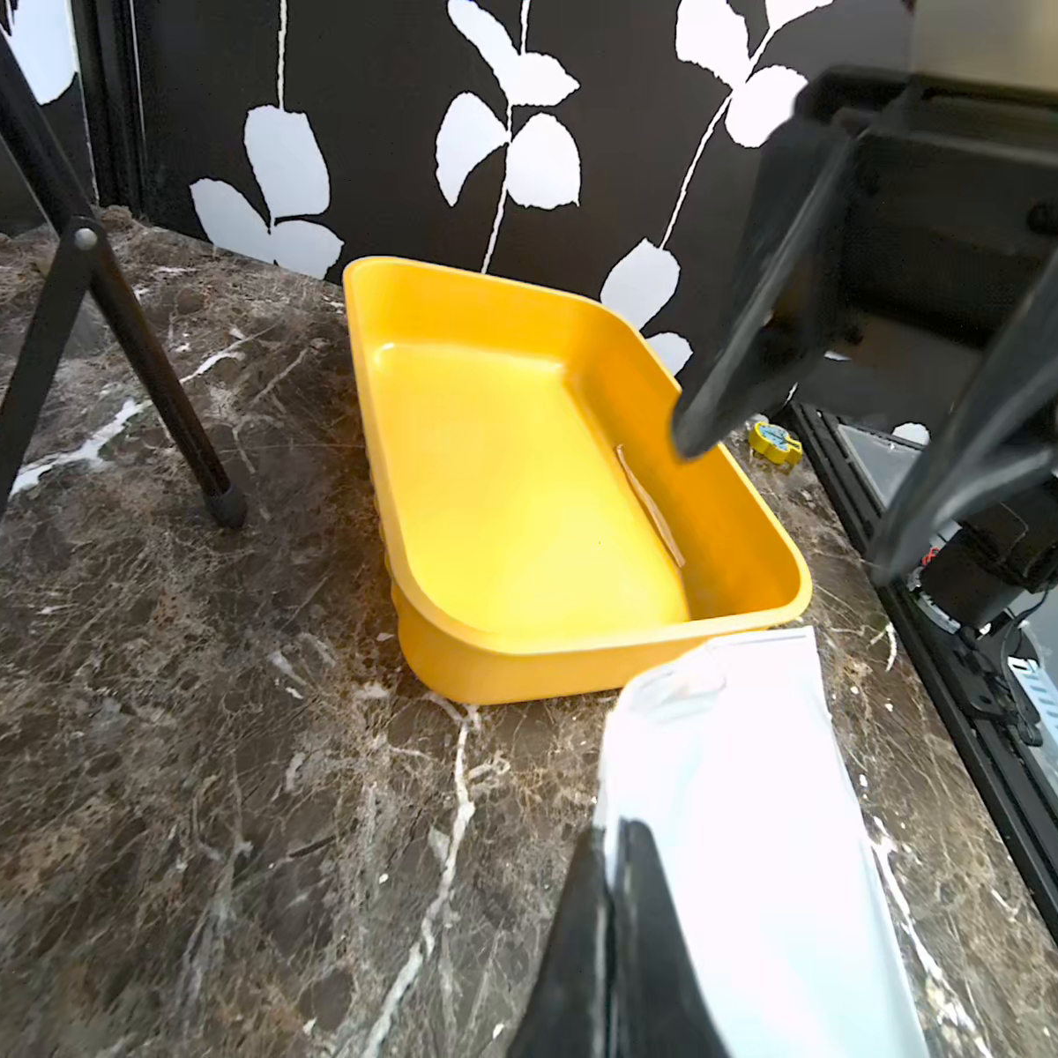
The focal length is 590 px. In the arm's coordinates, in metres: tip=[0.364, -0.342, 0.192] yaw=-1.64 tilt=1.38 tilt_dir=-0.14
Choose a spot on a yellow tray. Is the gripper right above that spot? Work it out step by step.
Yellow tray: at (575, 553)
Spot straight below the gripper: below the picture
Gap right in the picture: about 0.035 m
Gap up in the picture: about 0.262 m
Picture right, in the arm's axes = (cos(yaw), sin(yaw)) = (cos(-1.64), sin(-1.64)) = (-0.069, -0.998)
Picture up, in the arm's axes = (-sin(yaw), cos(yaw)) = (0.998, -0.069)
Move = gap right * picture right + gap up * picture up = 0.035 * (-0.069, -0.998) + 0.262 * (0.998, -0.069) = (0.259, -0.053) m
Target = tip + move = (0.364, -0.342) + (0.259, -0.053) = (0.623, -0.395) m
Length of the move = sqrt(0.259^2 + (-0.053)^2) = 0.264 m
Lined up (within 0.02 m)? 0.264 >= 0.02, so no
